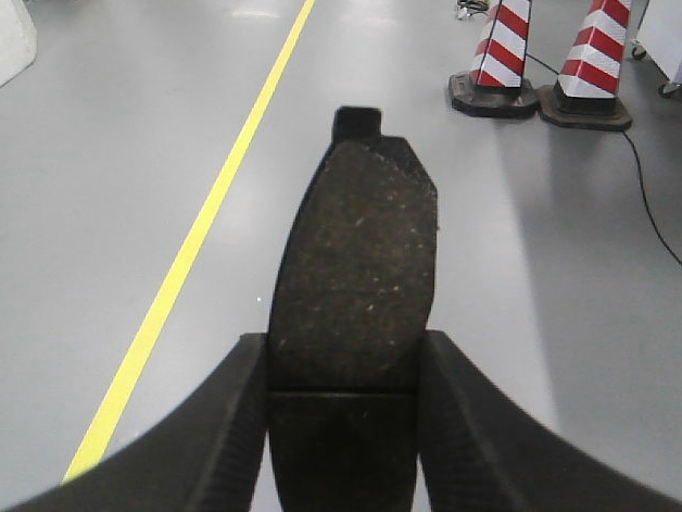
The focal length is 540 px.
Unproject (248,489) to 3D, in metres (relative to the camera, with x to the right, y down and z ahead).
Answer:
(-0.017, 0.043, 0.102)

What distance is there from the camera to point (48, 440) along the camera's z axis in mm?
1182

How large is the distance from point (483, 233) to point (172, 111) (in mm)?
1421

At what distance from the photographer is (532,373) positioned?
4.432 ft

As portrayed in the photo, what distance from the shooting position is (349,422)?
12.1cm

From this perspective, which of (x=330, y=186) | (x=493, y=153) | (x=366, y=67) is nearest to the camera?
(x=330, y=186)

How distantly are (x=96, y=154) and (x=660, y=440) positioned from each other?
1.995 meters

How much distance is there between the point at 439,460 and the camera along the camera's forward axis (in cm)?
10.3

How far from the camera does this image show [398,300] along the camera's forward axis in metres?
0.119

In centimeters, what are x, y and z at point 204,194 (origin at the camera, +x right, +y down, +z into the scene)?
(-47.3, -21.5, 186.1)

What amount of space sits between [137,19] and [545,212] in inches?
103.11

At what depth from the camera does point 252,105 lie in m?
2.365

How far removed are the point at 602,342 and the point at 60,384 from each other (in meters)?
1.357

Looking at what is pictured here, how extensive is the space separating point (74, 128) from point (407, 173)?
7.818 feet

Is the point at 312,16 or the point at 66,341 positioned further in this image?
the point at 312,16

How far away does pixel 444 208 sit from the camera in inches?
72.76

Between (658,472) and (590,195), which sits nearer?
(658,472)

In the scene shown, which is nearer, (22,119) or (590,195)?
(590,195)

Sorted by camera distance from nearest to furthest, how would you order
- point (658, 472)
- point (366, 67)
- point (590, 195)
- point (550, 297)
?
point (658, 472) → point (550, 297) → point (590, 195) → point (366, 67)

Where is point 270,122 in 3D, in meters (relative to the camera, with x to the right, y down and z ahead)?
(-0.297, -0.567, 2.260)

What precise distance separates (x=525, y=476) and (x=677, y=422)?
4.756 ft

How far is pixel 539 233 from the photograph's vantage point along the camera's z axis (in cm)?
176.6

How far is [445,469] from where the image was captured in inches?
3.84
